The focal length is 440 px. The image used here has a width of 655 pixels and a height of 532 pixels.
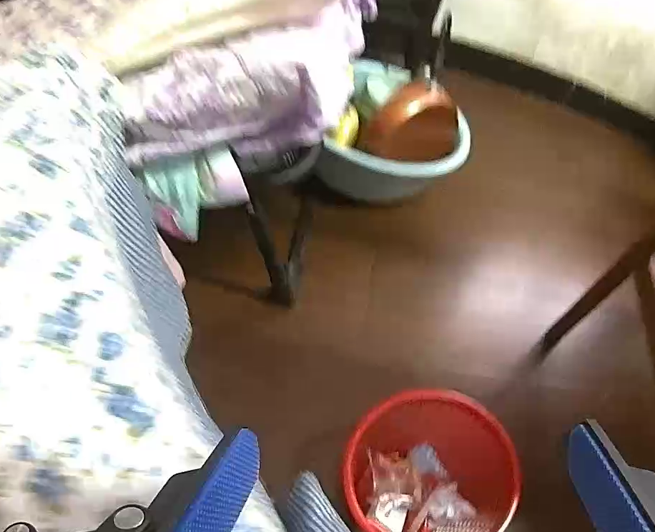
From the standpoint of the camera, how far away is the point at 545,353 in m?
0.751

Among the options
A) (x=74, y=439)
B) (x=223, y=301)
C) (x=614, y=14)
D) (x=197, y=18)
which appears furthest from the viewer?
(x=614, y=14)

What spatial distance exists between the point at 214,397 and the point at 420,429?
1.039 feet

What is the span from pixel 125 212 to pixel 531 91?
1.408 meters

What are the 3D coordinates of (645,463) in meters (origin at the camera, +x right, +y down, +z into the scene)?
(0.595, 0.374, 0.616)

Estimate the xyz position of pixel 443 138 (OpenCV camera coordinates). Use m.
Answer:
(0.231, -0.268, 0.865)

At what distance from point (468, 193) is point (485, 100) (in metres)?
0.486

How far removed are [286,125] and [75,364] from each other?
386 mm

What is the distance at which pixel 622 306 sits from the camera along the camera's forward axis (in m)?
0.844

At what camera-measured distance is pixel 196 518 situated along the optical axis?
76mm

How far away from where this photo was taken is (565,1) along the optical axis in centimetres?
106.3

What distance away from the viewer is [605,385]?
2.352ft

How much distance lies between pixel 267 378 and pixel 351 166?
1.329ft

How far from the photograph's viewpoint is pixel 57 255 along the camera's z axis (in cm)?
17.7

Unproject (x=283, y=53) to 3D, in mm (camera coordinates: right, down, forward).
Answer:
(-51, -207, 397)

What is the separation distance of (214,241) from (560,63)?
49.15 inches

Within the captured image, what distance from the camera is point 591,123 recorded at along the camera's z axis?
1.339 m

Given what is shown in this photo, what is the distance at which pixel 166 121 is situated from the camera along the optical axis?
1.440 ft

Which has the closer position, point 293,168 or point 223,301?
point 293,168

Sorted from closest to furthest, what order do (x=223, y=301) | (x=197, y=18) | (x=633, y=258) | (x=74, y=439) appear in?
(x=74, y=439) < (x=197, y=18) < (x=633, y=258) < (x=223, y=301)

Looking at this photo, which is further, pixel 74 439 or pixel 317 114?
pixel 317 114

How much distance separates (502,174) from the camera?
104.9cm
